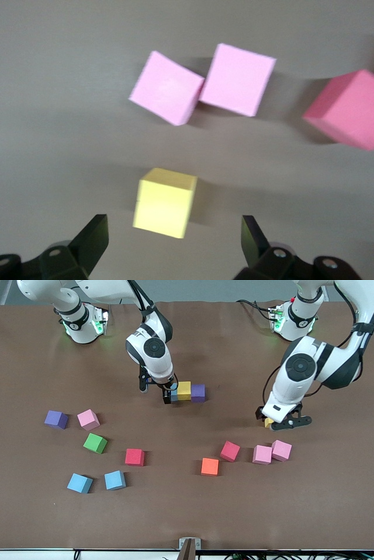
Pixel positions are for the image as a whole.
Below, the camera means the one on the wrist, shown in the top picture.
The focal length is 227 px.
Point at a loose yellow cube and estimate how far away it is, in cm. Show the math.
Position in the image: (164, 202)
Endpoints: (156, 232), (171, 170)
Apparent size = √((171 − 156)² + (232 − 170)²) = 64 px
Actual size ≈ 8.1 cm
Depth = focal length × actual size ÷ apparent size = 227 × 8.1 ÷ 64 = 28.7 cm
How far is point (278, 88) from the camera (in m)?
0.290
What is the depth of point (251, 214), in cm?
31.7
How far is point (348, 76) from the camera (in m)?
0.237
